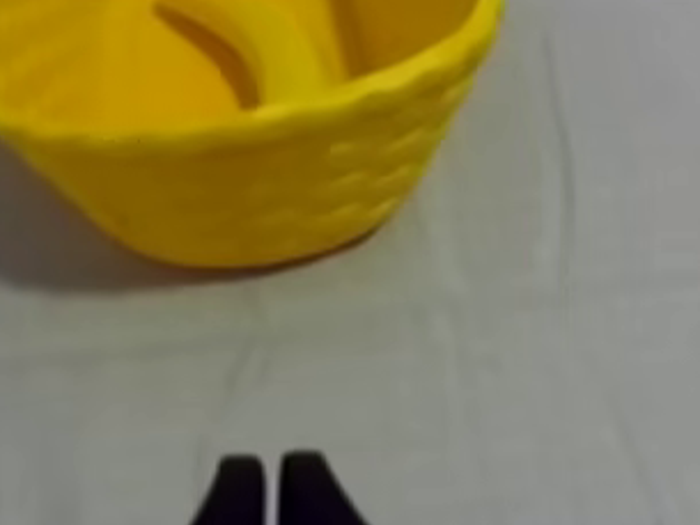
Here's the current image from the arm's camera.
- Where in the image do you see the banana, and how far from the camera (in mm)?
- (255,40), 397 millimeters
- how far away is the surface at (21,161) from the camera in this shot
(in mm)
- approximately 404 millimeters
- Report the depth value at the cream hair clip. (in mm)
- not in this picture
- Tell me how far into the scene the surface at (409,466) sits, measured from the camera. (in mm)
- approximately 331 millimeters
